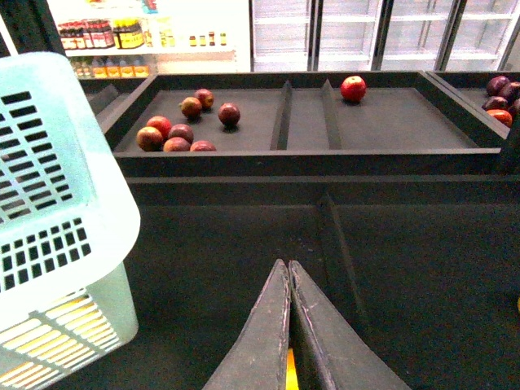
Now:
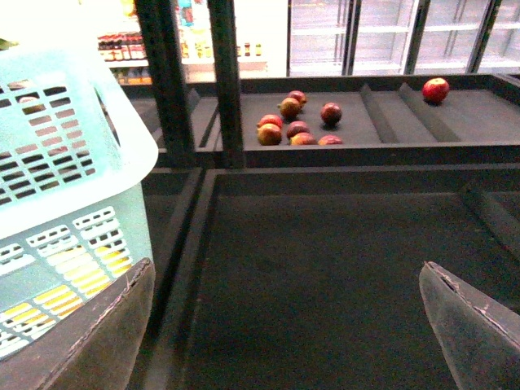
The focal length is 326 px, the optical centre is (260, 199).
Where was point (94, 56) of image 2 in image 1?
[68, 74]
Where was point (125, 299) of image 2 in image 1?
on the gripper
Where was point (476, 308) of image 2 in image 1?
on the gripper
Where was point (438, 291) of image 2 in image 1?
on the gripper
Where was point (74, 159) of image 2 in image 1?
[50, 188]
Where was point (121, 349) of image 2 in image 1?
on the gripper
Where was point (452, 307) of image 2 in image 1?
on the gripper
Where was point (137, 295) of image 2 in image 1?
on the gripper
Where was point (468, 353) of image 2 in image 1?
on the gripper
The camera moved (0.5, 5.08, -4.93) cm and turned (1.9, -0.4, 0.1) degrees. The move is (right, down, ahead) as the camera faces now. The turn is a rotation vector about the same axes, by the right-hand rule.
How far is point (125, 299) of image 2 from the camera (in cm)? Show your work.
Same point in image 1: it moves with the camera, so can't triangulate
Depth by eye ≈ 8.0 cm
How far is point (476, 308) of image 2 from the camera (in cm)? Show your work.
Same point in image 1: it moves with the camera, so can't triangulate
Depth by eye ≈ 7.7 cm
